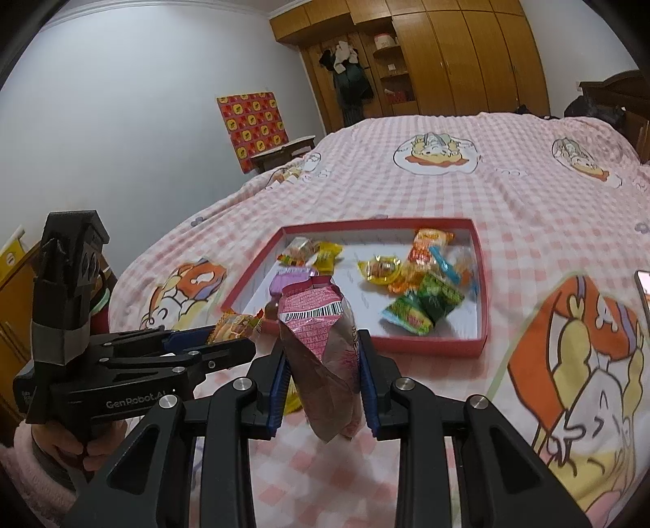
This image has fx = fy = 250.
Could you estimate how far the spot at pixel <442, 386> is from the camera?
6.7 in from the camera.
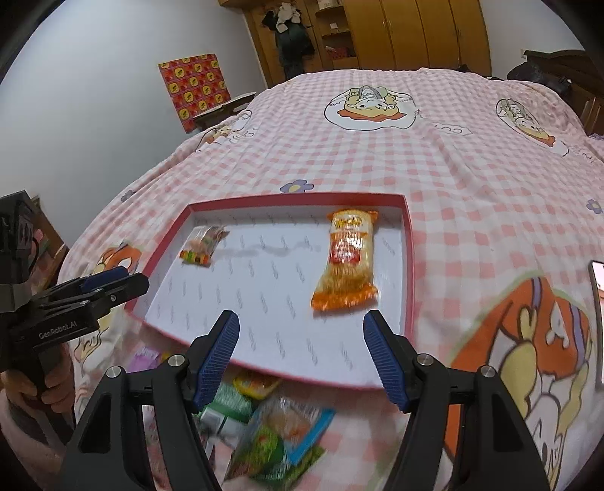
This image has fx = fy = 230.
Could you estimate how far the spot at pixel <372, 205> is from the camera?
8.9 in from the camera.
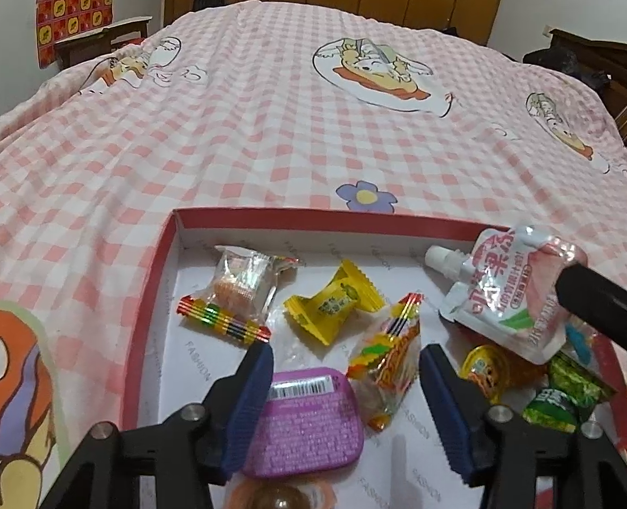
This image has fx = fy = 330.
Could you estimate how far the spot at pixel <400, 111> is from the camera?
17.9 in from the camera.
